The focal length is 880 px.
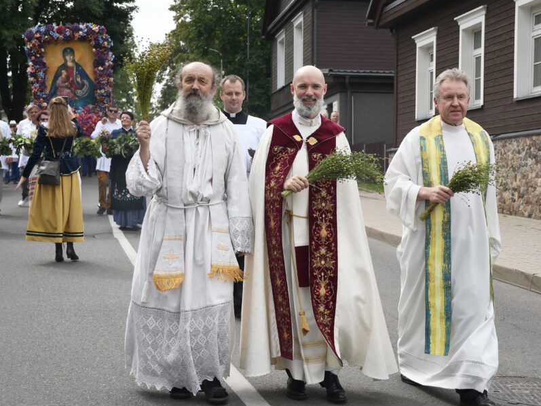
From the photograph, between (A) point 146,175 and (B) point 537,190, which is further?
(B) point 537,190

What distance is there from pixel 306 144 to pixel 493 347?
5.63ft

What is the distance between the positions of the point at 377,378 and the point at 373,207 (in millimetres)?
15219

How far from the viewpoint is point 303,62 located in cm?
3768

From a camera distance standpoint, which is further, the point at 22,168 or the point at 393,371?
the point at 22,168

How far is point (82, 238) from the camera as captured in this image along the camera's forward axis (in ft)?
38.5

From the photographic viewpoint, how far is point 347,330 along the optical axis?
5.49 metres

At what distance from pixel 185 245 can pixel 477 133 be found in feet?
6.56

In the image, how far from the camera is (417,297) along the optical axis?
5.64 m

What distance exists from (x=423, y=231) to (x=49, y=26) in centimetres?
2801

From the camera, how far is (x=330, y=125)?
580 centimetres

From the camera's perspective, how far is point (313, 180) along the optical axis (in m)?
5.44

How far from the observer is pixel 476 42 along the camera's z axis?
2109 centimetres

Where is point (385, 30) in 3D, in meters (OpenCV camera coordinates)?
(4.68, -6.97, 35.69)

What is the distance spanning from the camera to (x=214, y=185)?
549cm

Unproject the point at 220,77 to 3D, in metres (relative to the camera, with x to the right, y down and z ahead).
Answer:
(-0.33, -0.83, 5.86)

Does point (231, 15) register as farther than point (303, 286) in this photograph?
Yes

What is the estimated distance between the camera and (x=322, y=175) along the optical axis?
541 centimetres

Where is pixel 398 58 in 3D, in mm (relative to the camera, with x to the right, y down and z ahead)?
(3763, -4251, 25825)

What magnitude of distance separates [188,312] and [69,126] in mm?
6995

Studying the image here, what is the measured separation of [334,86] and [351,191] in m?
29.2

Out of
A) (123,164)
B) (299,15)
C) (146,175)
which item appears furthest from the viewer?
(299,15)

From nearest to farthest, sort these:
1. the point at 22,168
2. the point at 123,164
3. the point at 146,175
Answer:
the point at 146,175 < the point at 123,164 < the point at 22,168
